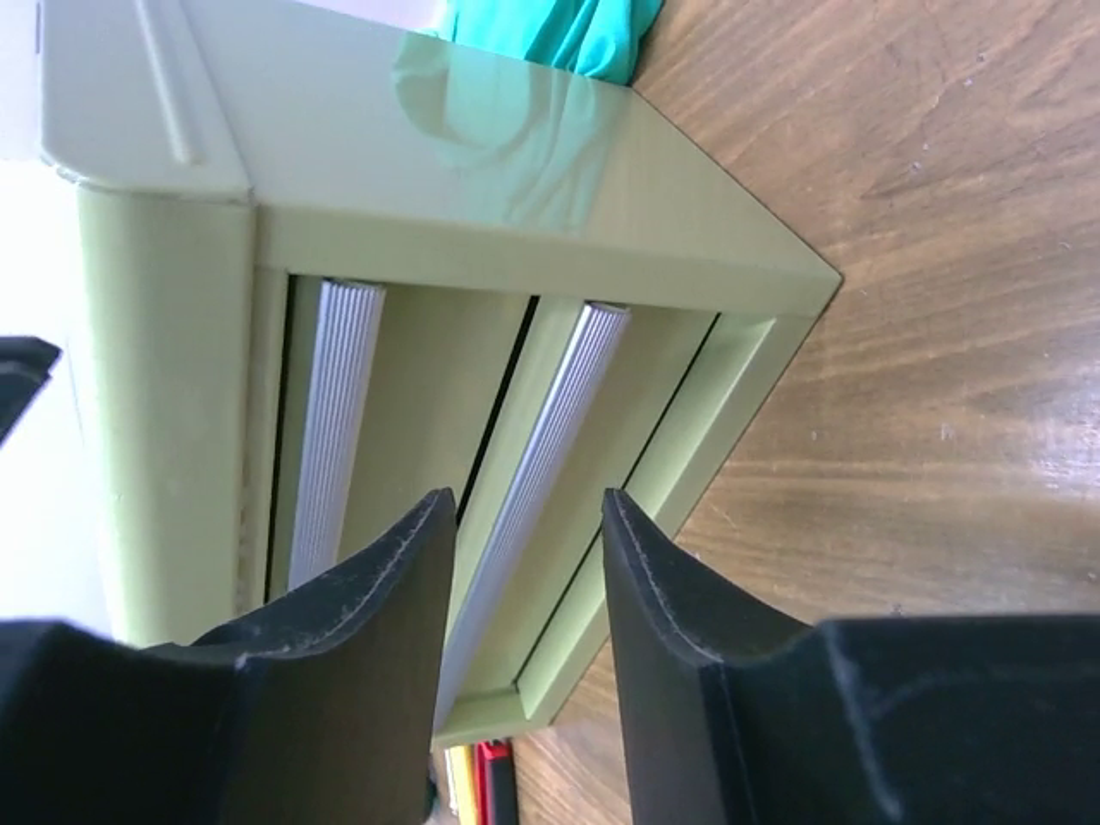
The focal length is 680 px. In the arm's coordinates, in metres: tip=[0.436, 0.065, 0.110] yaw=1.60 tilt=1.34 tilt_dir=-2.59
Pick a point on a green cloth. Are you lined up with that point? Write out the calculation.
Green cloth: pixel (590, 38)
Going straight down, the gripper lands at: (836, 501)
Error right in the picture ~ -0.081 m
Error up in the picture ~ 0.188 m
Picture right, in the arm's axes = (cos(yaw), sin(yaw)) = (cos(1.60), sin(1.60)) = (-0.029, 1.000)
Picture up, in the arm's axes = (-sin(yaw), cos(yaw)) = (-1.000, -0.029)
Move = error right * picture right + error up * picture up = -0.081 * (-0.029, 1.000) + 0.188 * (-1.000, -0.029) = (-0.186, -0.086) m
Goal = tip + move = (0.436, 0.065) + (-0.186, -0.086) = (0.250, -0.021) m
Distance to move = sqrt((-0.186)**2 + (-0.086)**2) = 0.205 m
Lined up (within 0.02 m)? 0.205 >= 0.02, so no
